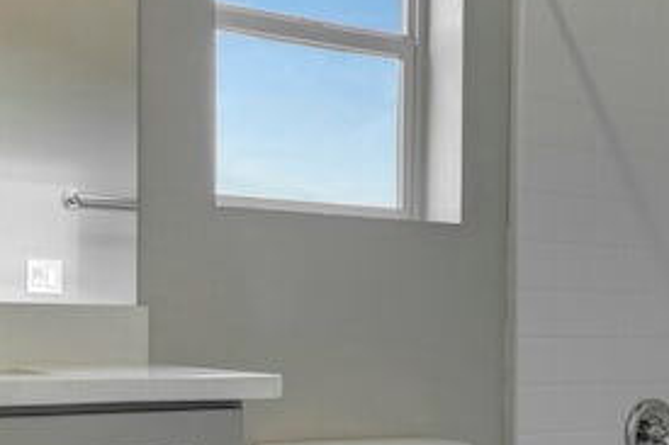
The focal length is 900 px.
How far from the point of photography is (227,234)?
1774 millimetres

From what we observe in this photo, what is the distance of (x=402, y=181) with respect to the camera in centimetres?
219

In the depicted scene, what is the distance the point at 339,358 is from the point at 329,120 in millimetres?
587

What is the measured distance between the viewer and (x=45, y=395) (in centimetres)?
97

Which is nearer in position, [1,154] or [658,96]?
[1,154]

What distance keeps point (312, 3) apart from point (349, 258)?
63 centimetres

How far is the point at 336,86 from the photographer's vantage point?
216 cm

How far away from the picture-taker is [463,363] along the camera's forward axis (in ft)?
6.62

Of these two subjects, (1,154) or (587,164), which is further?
(587,164)

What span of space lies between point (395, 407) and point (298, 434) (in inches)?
9.7

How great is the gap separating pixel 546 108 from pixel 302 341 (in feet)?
2.71

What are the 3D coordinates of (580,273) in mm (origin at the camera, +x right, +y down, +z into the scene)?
(579, 127, 2179)

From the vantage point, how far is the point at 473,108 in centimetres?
210

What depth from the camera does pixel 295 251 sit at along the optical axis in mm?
1846

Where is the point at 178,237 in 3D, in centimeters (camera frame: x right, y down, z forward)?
(-30, 3, 172)

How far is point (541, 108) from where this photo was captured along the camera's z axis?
217 centimetres

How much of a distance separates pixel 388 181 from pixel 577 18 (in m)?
0.59

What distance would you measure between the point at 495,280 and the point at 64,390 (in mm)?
1292

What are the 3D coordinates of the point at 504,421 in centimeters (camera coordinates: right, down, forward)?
(39, 46, 206)

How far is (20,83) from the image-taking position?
160 cm

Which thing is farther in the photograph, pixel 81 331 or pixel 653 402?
pixel 653 402
